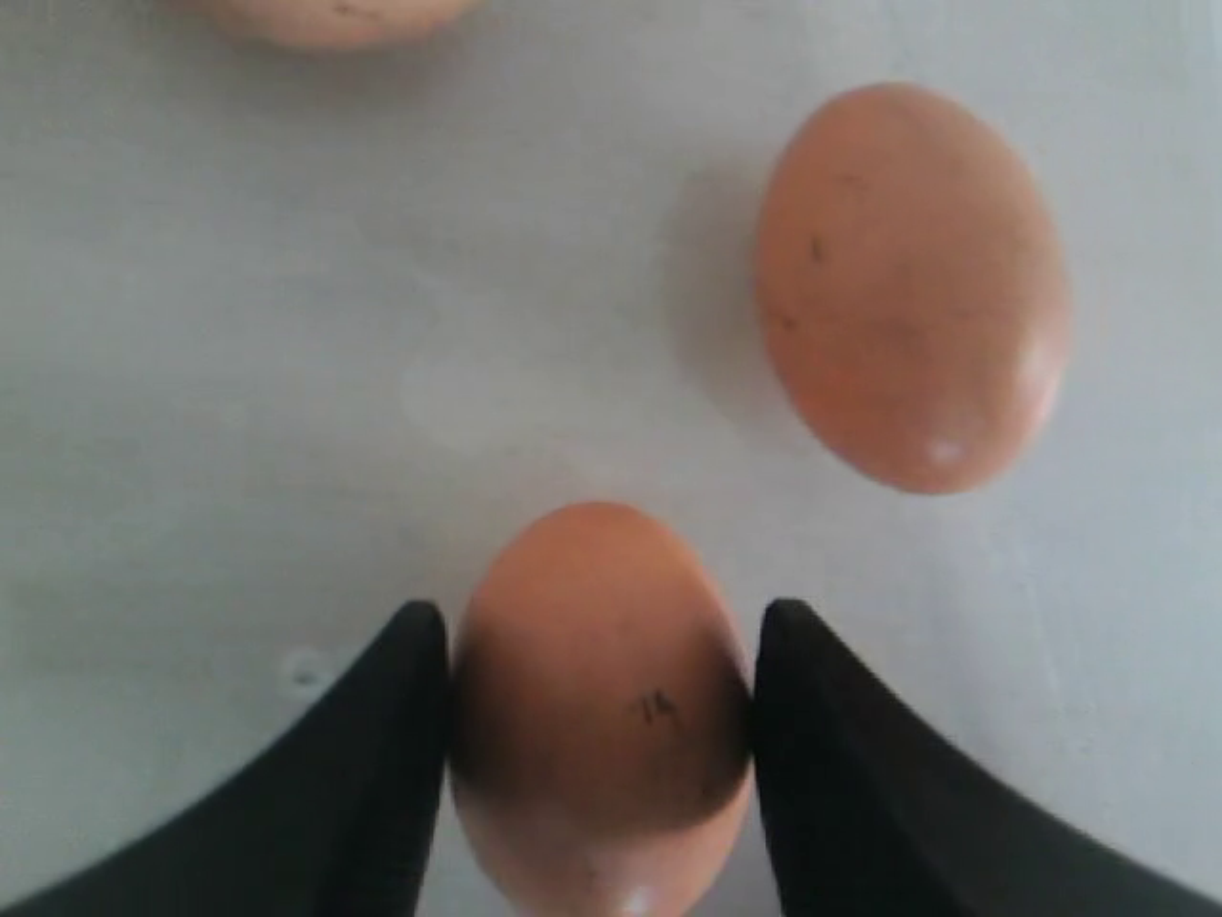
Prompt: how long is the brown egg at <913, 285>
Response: About 6 cm, I think.

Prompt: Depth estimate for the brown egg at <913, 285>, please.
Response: It's roughly 12 cm from the lens.

